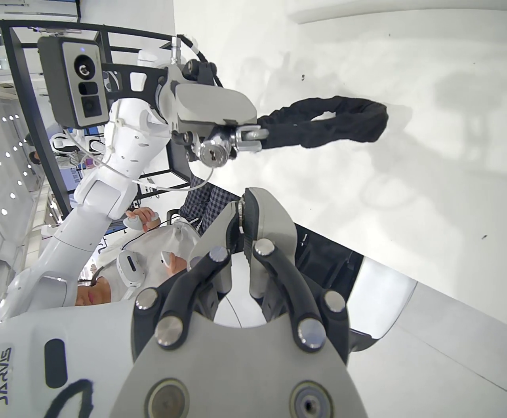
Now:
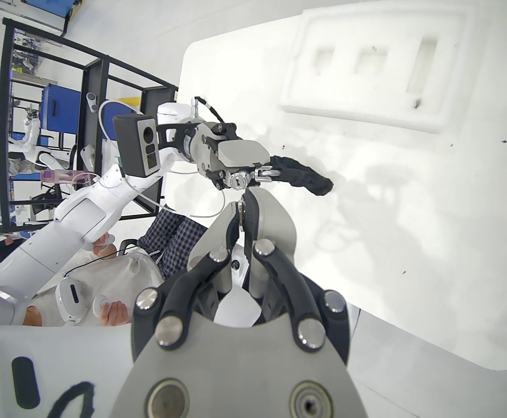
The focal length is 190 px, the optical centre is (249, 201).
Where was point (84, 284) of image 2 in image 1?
[139, 254]
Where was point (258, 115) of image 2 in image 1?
[267, 42]
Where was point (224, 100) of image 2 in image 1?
[225, 34]
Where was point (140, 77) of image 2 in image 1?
[153, 42]
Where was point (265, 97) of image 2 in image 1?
[273, 13]
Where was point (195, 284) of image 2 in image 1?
on the gripper
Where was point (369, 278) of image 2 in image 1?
[433, 245]
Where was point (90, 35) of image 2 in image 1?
[100, 11]
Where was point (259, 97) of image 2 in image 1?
[265, 15]
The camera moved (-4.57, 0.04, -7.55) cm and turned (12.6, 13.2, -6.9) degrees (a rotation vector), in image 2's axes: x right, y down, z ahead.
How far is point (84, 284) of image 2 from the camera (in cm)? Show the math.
Match in image 1: (139, 254)
Lens distortion: too large to triangulate
Depth ≈ 67.9 cm
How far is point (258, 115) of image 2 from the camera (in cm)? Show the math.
Match in image 1: (267, 42)
Lens distortion: too large to triangulate
Depth ≈ 49.9 cm
